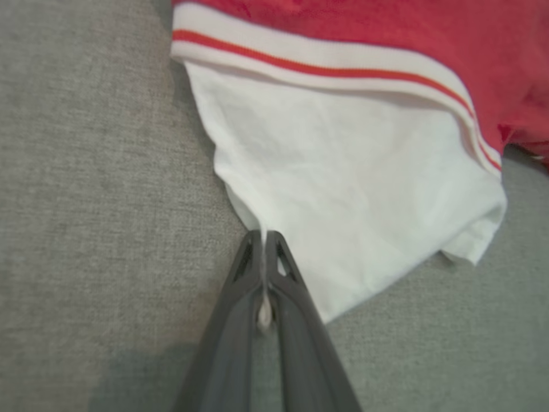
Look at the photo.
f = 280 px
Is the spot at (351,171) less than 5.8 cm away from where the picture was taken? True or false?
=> False
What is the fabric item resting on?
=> It is lying on a grey, woven-looking surface.
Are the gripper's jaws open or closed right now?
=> Closed, or nearly so, at the tips
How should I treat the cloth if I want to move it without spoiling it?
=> Hold it firmly but lift it slowly, so the soft fabric doesn't get stretched or snagged.
